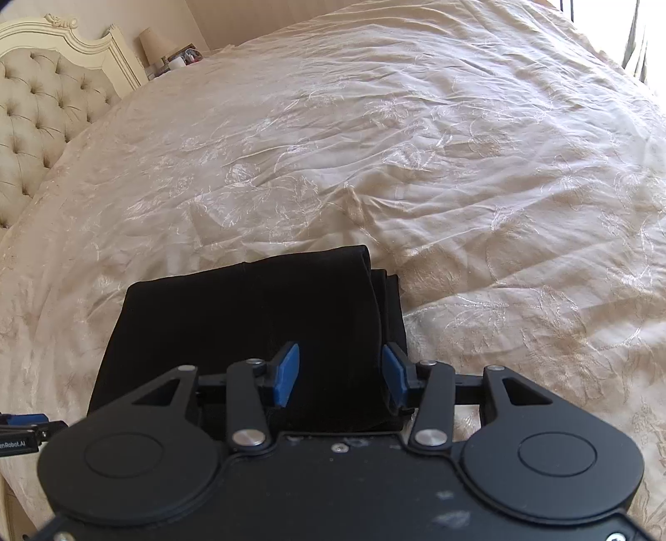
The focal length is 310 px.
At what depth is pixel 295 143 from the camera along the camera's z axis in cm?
40.7

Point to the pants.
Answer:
(250, 325)

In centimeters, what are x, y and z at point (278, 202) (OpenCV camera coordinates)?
(-7.3, -8.3, 34.6)

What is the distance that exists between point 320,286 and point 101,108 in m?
1.607

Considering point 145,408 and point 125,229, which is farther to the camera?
point 125,229

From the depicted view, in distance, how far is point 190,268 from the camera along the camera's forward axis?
0.331 metres

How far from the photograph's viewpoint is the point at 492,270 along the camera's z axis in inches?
9.18

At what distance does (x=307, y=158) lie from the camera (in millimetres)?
377

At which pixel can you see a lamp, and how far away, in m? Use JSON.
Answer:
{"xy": [154, 44], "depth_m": 1.236}

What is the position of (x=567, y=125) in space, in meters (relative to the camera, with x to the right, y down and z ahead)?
(0.309, -0.204, 0.305)

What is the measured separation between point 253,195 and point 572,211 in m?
0.356

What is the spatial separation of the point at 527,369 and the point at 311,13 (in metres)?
2.291

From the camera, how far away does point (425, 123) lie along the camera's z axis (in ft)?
1.194

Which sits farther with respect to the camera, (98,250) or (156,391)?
(98,250)

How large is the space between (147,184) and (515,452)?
643 mm

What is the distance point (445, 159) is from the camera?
1.046 ft

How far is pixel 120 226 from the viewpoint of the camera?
1.412 ft

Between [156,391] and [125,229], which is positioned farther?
[125,229]

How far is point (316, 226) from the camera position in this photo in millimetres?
304

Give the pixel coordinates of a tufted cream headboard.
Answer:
[38,121]
